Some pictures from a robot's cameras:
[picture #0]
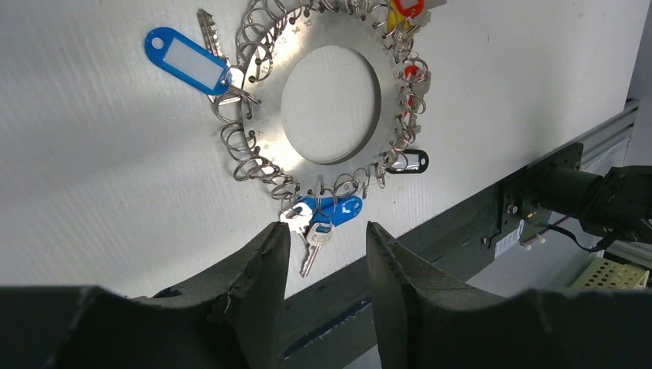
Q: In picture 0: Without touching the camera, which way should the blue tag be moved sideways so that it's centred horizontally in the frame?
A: right
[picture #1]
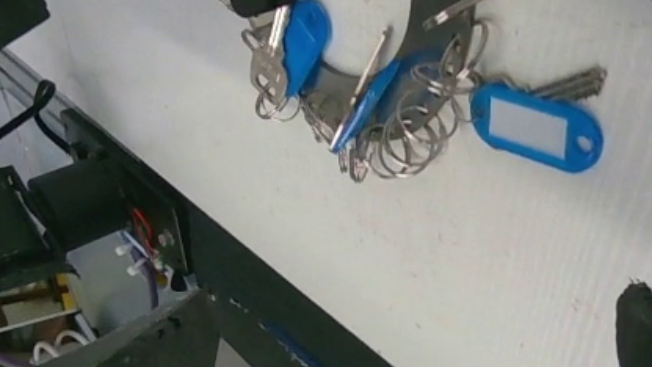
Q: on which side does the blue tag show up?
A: right
